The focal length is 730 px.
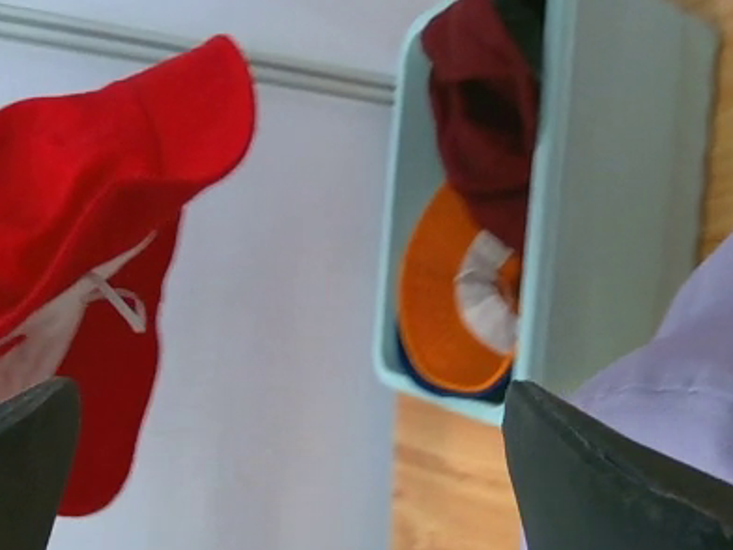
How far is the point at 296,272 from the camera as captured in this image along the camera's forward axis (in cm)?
93.6

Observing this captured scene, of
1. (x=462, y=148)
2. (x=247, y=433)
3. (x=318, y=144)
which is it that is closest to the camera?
(x=462, y=148)

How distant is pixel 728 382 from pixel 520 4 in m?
0.309

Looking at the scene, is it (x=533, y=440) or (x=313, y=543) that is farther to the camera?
(x=313, y=543)

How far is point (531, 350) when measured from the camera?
1.349 ft

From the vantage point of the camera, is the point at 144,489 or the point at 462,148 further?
the point at 144,489

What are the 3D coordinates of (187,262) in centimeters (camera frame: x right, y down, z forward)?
(-22.0, -1.5, 88.4)

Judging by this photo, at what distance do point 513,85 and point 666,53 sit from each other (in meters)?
0.105

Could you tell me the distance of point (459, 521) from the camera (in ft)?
2.425

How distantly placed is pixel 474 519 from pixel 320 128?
20.84 inches

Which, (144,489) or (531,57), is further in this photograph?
(144,489)

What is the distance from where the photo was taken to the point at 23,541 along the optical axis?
0.117 meters

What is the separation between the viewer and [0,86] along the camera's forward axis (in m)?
0.819

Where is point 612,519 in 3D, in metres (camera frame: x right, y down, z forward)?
(0.032, 0.032, 0.097)

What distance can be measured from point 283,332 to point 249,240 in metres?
0.124

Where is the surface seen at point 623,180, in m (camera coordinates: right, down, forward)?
(0.155, -0.057, 0.451)

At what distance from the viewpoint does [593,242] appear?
438 millimetres

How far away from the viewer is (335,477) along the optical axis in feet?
3.048

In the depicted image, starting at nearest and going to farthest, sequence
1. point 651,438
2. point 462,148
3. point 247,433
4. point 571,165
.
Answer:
1. point 651,438
2. point 571,165
3. point 462,148
4. point 247,433

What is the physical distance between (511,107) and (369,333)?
1.633 feet

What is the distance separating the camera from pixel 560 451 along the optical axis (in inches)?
4.62

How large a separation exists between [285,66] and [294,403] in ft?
1.408

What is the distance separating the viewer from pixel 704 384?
7.96 inches
